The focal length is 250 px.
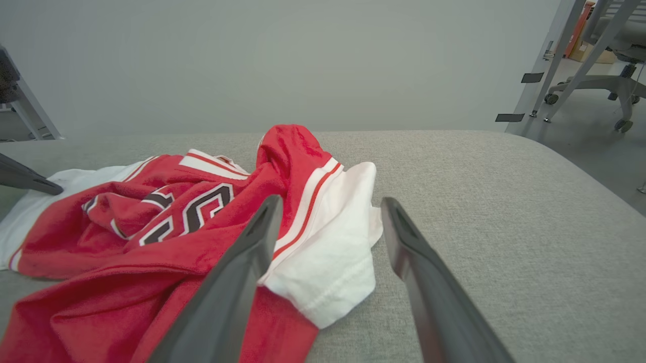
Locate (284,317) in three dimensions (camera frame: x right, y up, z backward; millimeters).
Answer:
(-21, -77, -137)

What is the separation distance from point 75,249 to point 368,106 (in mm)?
545

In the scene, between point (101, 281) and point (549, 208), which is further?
point (549, 208)

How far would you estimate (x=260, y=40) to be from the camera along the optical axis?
49.8 centimetres

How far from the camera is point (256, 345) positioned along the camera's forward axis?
0.128 metres

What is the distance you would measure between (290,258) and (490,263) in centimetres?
14.5

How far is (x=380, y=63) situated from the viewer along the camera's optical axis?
20.49 inches

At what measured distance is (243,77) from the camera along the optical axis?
1.785ft

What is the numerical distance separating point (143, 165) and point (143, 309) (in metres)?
0.182

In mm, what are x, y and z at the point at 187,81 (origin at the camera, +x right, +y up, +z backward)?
(-302, 224, -552)

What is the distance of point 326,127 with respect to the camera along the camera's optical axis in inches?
24.04

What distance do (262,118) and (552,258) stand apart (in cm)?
56.9

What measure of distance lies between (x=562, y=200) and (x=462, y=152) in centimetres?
11.2

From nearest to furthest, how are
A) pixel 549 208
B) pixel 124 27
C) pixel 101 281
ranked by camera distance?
pixel 101 281
pixel 549 208
pixel 124 27

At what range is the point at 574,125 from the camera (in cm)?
126.0

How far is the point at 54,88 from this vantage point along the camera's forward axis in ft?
1.866

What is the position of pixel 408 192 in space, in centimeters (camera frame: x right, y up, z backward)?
(8.4, -1.2, -24.1)

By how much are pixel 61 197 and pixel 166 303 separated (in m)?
0.213

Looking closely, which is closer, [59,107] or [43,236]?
[43,236]

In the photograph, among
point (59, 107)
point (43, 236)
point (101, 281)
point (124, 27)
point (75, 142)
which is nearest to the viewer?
point (101, 281)

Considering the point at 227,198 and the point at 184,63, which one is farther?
the point at 184,63

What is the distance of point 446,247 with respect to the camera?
187 millimetres

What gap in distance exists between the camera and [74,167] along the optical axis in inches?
11.22
